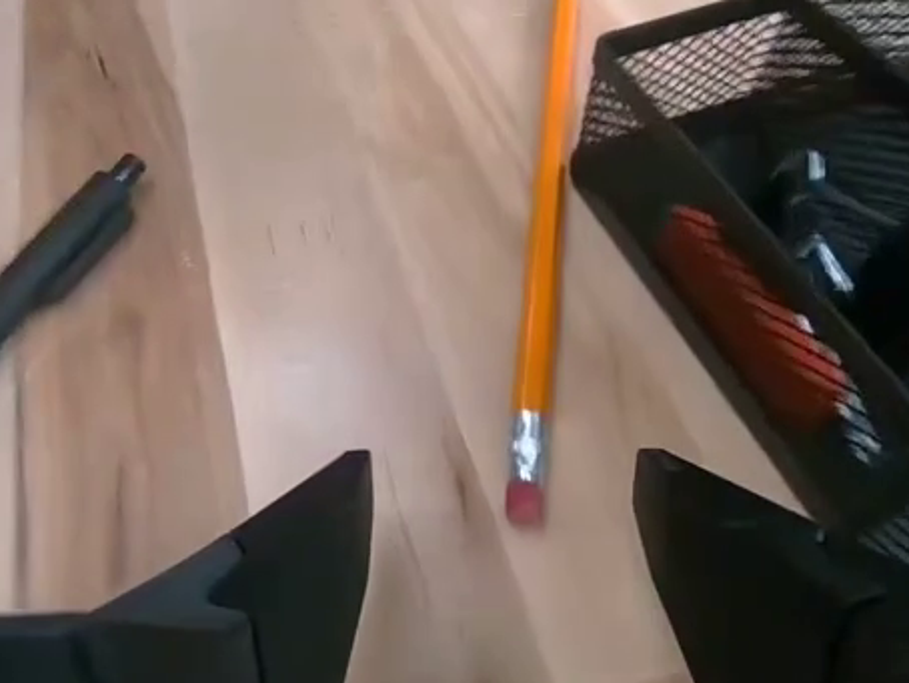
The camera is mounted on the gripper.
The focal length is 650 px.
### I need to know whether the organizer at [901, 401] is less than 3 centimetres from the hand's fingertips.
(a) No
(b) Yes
(a) No

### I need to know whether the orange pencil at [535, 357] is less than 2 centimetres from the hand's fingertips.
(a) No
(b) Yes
(a) No

